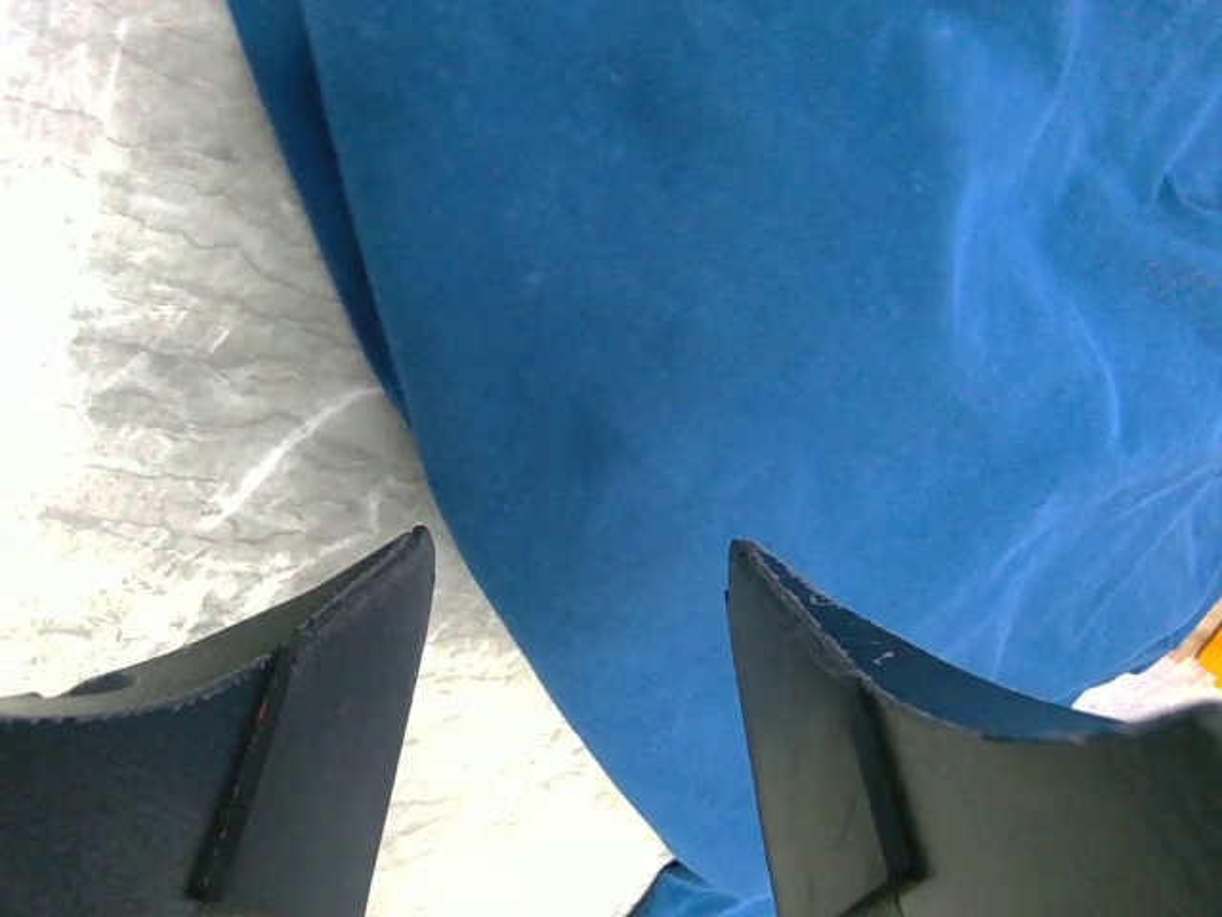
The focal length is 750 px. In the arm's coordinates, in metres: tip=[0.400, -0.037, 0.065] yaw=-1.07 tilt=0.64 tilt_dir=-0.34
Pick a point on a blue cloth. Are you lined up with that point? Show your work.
Blue cloth: at (842, 285)
Where the gripper would land, going straight down: (488, 451)
Gap right in the picture ≈ 0.112 m
Gap up in the picture ≈ 0.031 m
Picture right, in the arm's axes = (cos(yaw), sin(yaw)) = (cos(-1.07), sin(-1.07)) = (0.480, -0.877)
Picture up, in the arm's axes = (-sin(yaw), cos(yaw)) = (0.877, 0.480)
Move = gap right × picture right + gap up × picture up = 0.112 × (0.480, -0.877) + 0.031 × (0.877, 0.480) = (0.081, -0.083) m
Target = tip + move = (0.400, -0.037) + (0.081, -0.083) = (0.481, -0.120) m
Length of the move = √(0.081² + (-0.083)²) = 0.116 m
Lined up (within 0.02 m)? 0.116 ≥ 0.02, so no
